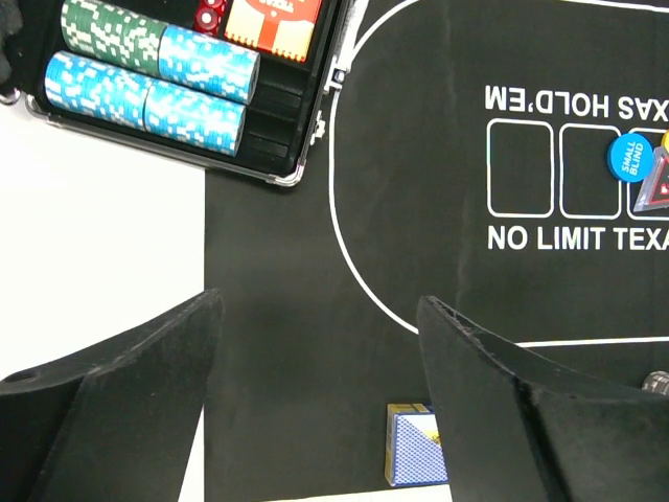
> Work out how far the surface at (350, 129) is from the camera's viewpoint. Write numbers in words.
Fourteen inches
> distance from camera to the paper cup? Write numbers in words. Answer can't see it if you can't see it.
can't see it
